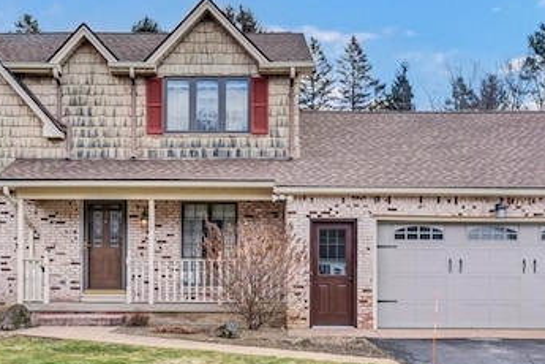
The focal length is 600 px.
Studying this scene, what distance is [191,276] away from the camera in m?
13.9

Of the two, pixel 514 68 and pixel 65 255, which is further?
pixel 514 68

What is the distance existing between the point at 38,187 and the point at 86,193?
3.39 feet

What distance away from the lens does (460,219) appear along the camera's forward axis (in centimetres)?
1315

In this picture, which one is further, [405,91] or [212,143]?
[405,91]

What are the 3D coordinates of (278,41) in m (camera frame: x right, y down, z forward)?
(0.15, -3.80, 16.33)

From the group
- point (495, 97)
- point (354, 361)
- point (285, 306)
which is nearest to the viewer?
point (354, 361)

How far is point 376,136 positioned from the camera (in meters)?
15.7

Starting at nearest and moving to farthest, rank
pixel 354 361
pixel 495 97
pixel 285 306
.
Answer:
pixel 354 361
pixel 285 306
pixel 495 97

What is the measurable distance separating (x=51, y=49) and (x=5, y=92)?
2.25 meters

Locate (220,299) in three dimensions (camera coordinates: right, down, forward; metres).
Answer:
(-1.17, 2.62, 13.18)

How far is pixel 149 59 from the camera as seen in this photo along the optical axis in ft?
46.1

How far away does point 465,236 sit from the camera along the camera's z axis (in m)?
13.3

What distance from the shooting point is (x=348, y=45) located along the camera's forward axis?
3575 cm

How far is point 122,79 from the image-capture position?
47.4 ft

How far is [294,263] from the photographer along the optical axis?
41.3 ft

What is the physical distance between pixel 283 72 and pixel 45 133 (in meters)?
5.87

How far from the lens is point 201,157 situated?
1432 cm

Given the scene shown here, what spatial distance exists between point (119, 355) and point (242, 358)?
2033 mm

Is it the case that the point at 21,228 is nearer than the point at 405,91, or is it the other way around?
the point at 21,228

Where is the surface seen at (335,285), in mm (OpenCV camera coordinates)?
(1353, 2252, 13035)

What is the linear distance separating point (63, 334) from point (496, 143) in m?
11.2

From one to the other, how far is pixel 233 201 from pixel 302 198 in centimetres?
202
